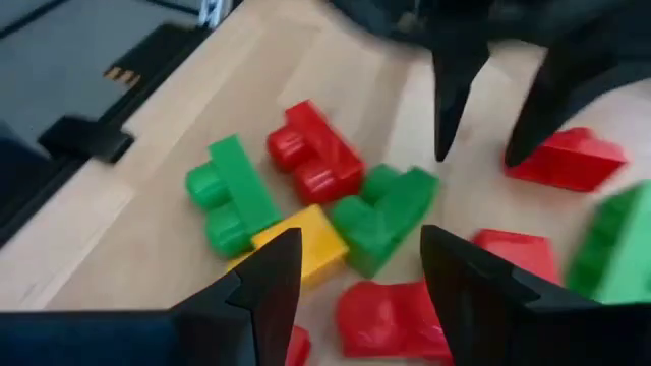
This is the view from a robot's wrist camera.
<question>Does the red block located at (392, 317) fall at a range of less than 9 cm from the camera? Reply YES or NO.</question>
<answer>NO</answer>
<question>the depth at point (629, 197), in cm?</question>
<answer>Estimated at 20.5 cm.</answer>
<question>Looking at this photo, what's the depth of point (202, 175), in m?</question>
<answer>Roughly 0.186 m from the viewpoint.</answer>
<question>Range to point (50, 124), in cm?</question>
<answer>The camera is 23.5 cm from point (50, 124).</answer>
